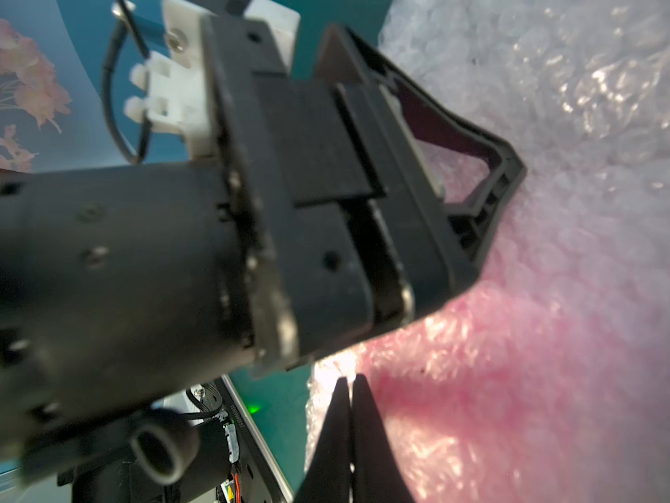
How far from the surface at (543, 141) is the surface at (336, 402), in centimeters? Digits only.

10.2

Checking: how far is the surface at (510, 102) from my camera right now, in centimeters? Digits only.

9.5

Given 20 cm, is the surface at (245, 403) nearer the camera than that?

No

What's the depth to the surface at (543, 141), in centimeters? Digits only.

9.0

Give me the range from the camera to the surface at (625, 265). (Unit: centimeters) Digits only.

7.7

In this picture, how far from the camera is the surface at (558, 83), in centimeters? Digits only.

8.5

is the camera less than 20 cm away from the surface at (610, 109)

Yes

